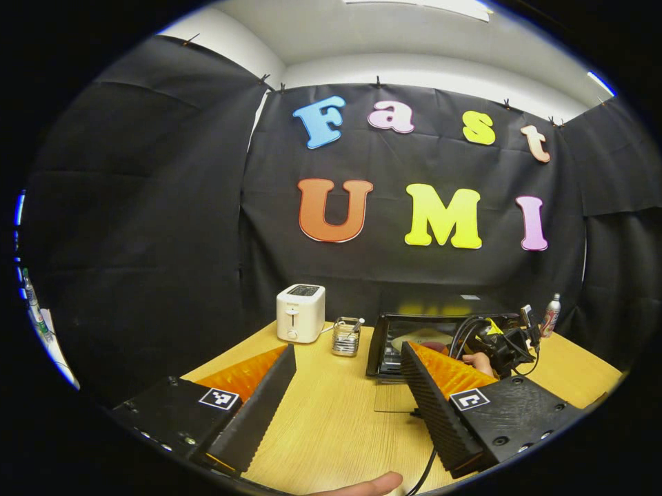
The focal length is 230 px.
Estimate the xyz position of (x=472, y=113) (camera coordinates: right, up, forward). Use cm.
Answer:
(75.2, 86.4, 80.3)

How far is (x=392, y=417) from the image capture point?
28.8 centimetres

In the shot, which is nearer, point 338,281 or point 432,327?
point 432,327

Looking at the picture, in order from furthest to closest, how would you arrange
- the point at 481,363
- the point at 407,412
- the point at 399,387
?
the point at 399,387
the point at 407,412
the point at 481,363

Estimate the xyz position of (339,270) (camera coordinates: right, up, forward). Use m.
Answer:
(0.036, -0.107, 0.923)

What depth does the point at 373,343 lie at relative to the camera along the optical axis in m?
0.417

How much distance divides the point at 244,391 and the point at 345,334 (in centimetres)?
52.5

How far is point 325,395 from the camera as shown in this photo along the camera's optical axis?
0.368m

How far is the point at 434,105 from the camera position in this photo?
0.853 metres

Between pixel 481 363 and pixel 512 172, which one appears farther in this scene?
pixel 512 172

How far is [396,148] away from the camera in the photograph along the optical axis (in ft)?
2.977

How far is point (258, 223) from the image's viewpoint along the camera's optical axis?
95.9 centimetres

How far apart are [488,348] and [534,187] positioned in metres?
1.085

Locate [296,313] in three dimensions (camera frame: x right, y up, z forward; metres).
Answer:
(-0.098, -0.208, 0.588)

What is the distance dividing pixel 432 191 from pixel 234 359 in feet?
3.413

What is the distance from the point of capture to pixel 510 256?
2.515 feet

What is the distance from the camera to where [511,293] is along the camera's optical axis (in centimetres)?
75.5

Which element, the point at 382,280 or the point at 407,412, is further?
the point at 382,280

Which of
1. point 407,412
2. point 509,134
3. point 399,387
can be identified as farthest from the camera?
point 509,134

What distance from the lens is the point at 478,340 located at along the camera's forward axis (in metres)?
0.257

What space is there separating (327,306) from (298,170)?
2.323 feet

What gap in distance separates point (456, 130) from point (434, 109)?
7.12 inches

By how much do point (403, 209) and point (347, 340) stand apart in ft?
2.139
